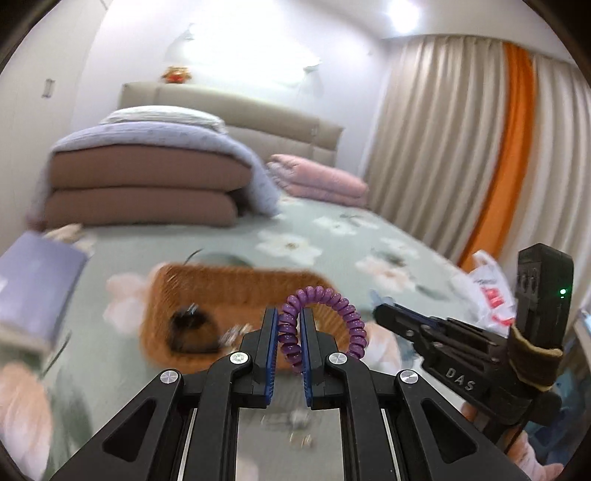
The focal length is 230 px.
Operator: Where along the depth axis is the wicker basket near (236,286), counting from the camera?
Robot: 36.0cm
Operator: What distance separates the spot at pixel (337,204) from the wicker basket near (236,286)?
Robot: 124.2cm
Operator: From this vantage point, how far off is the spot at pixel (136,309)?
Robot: 28.4cm
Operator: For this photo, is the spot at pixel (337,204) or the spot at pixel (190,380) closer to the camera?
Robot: the spot at pixel (190,380)
